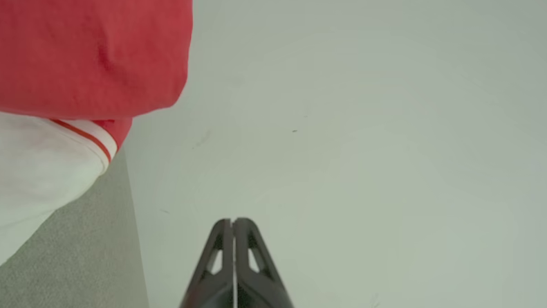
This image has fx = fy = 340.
* **sensor-to-surface at (339,8) distance:** 51.4 cm
* **depth to the pale wall at pixel (404,111):** 59.0 cm
* **closer: the surface at (36,293) or the surface at (341,66):** the surface at (36,293)
* **the garment at pixel (25,21) z-depth:** 11.1 cm
* **distance camera to the surface at (441,105):** 58.9 cm
